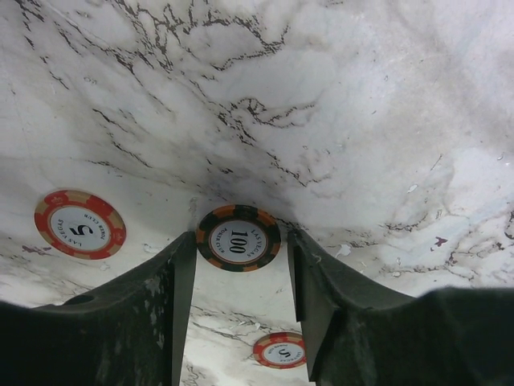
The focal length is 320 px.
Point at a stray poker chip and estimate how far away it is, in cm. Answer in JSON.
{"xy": [75, 221], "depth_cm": 14.5}
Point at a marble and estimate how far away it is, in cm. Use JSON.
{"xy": [352, 118], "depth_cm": 11.8}
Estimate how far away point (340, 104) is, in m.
0.115
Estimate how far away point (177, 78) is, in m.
0.109
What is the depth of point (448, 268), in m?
0.165
